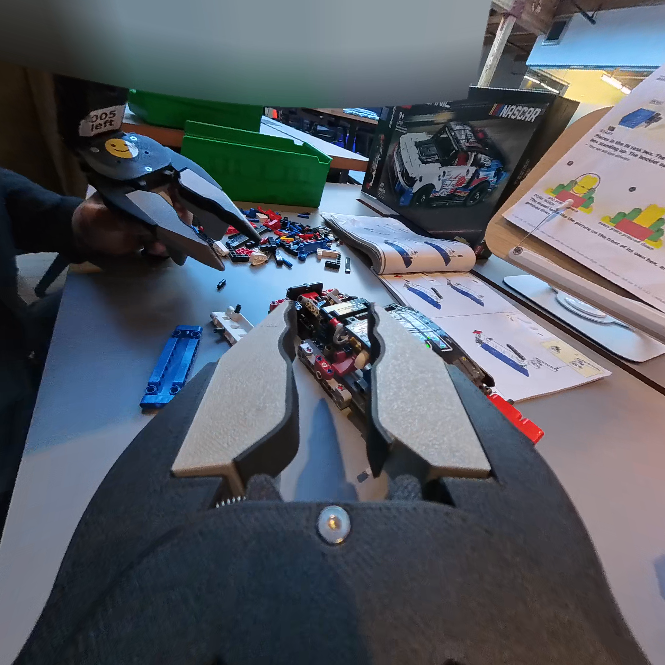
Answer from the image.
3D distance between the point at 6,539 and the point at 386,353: 20.6 cm
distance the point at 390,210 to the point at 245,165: 39.0 cm
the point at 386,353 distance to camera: 9.9 cm
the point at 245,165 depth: 53.4 cm
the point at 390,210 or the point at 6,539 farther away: the point at 390,210
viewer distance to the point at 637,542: 19.3 cm
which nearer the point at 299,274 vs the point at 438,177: the point at 299,274
